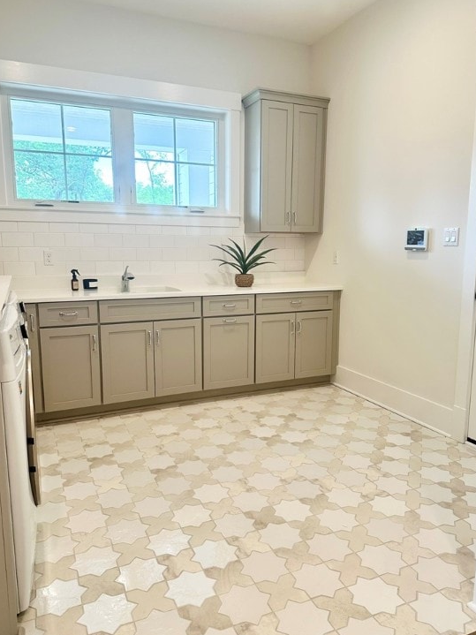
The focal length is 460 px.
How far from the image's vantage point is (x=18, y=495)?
1.43 m

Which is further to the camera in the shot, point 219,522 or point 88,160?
point 88,160

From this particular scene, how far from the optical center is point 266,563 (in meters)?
1.78

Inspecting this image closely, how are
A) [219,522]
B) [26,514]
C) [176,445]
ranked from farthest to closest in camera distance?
[176,445] → [219,522] → [26,514]

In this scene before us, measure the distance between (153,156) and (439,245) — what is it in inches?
93.7

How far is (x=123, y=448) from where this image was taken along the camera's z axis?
2784 mm

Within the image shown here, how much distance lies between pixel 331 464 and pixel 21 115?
10.8 feet

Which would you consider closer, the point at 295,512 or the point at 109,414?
the point at 295,512

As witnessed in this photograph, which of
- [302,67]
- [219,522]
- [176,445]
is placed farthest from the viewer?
[302,67]

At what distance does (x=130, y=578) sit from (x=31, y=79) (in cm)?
332

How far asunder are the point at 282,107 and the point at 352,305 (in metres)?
1.77

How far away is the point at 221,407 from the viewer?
11.5 feet

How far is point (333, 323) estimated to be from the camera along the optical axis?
403 cm

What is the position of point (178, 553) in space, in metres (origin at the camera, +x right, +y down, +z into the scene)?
(-0.24, 0.95, 1.84)

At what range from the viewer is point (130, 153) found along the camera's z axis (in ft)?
12.3

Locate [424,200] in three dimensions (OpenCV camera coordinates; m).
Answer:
(1.26, -0.80, 3.08)

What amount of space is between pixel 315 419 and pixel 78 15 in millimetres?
3471

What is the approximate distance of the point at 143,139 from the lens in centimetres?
380

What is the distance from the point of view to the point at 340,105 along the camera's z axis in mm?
3870

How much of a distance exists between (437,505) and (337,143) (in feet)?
9.79

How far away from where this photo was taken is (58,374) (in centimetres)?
313

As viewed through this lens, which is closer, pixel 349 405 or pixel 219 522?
pixel 219 522

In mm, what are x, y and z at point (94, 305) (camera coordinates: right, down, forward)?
(-986, -85, 3157)
